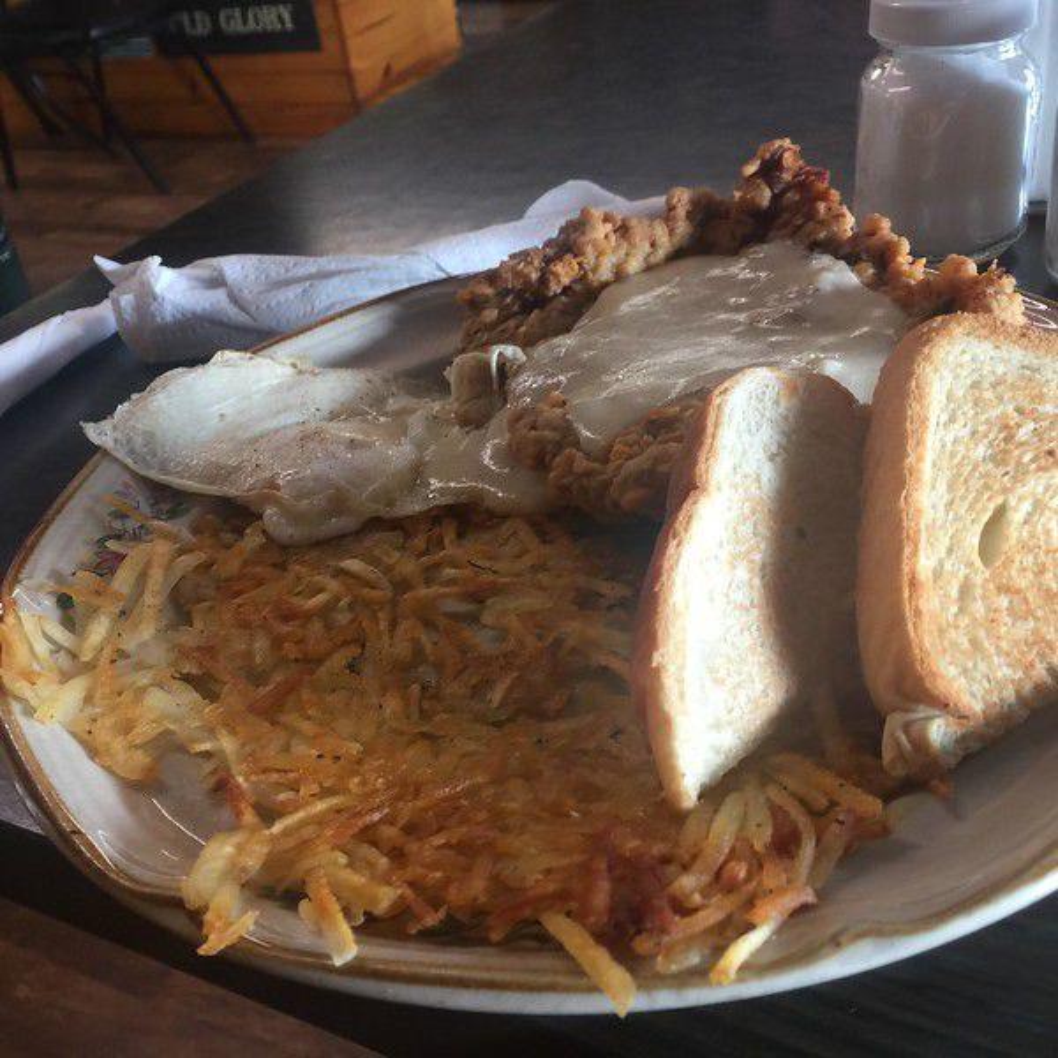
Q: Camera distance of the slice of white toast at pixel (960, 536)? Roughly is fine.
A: 38 centimetres.
